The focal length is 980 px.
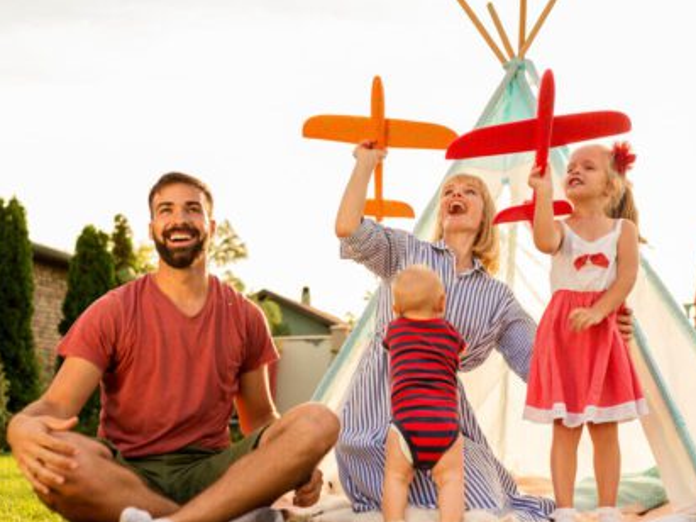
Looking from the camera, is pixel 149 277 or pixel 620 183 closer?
pixel 149 277

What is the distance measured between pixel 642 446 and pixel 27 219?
9093mm

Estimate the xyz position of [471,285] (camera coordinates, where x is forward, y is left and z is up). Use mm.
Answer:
(3682, -463, -92)

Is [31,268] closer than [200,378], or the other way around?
[200,378]

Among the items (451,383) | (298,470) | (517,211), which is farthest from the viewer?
(517,211)

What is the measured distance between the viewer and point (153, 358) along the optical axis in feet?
9.65

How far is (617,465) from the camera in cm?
340

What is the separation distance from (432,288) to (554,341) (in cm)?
57

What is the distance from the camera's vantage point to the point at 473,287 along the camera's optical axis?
3.68m

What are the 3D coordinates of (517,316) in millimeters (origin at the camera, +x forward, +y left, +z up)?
(3760, -647, -210)

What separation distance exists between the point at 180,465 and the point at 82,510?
0.35 metres

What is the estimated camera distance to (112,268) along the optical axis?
44.4 feet

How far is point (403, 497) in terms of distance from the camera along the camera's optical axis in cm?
313

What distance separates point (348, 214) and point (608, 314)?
3.25ft

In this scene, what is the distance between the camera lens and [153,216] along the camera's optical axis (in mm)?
3028

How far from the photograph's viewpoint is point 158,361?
2.94 m

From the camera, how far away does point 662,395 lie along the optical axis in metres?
3.67

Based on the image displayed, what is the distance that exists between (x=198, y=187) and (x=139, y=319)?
0.45m

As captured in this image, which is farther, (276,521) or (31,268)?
(31,268)

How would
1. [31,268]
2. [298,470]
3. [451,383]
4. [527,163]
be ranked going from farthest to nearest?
1. [31,268]
2. [527,163]
3. [451,383]
4. [298,470]

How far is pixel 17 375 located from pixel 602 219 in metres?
9.58

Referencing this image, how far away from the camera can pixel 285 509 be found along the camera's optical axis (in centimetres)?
333

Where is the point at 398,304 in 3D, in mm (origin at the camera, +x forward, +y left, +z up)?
(3267, -169, -143)
